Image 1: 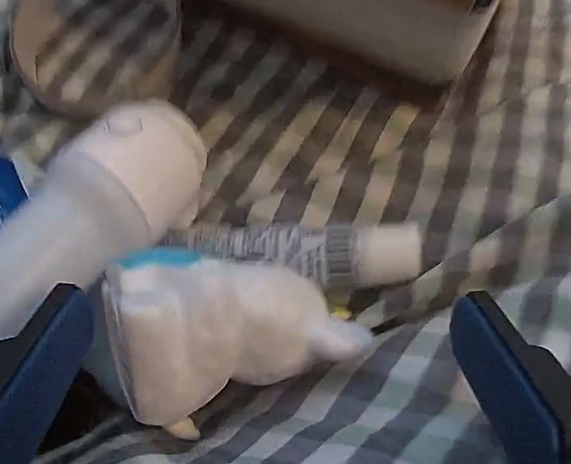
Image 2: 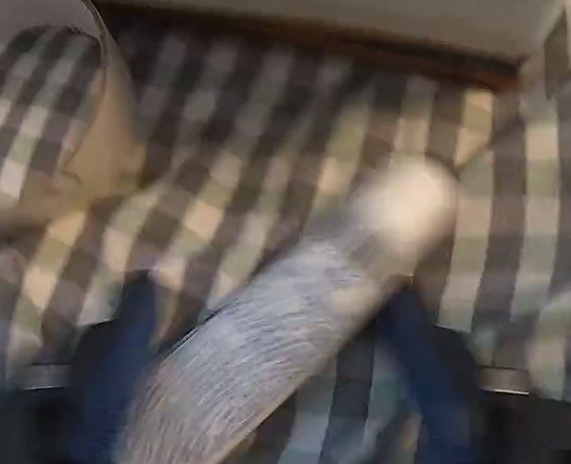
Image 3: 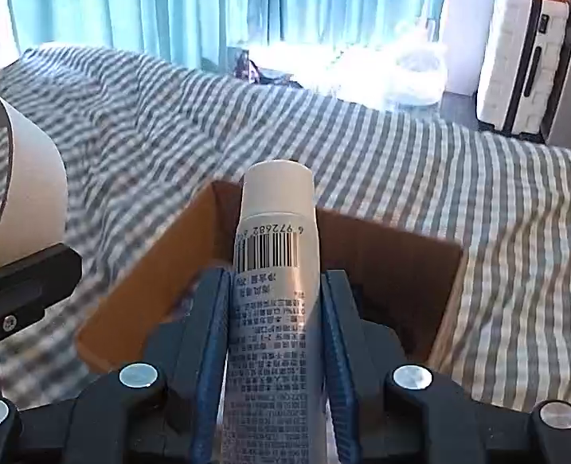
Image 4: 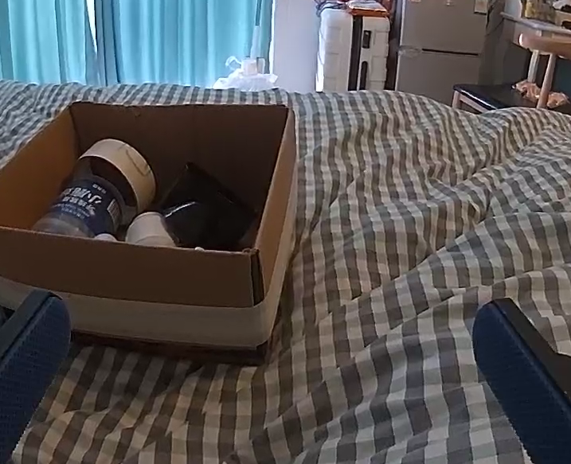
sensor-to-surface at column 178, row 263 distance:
0.277 m
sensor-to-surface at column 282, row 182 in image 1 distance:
0.190 m
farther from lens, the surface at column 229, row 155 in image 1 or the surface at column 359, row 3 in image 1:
The surface at column 229, row 155 in image 1
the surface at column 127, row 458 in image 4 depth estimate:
0.260 m
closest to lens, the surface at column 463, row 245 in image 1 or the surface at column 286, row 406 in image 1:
The surface at column 286, row 406 in image 1
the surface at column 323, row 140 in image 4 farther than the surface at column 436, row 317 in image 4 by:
0.282 m
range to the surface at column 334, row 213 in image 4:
0.456 m
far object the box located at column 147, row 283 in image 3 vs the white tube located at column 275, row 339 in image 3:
The box
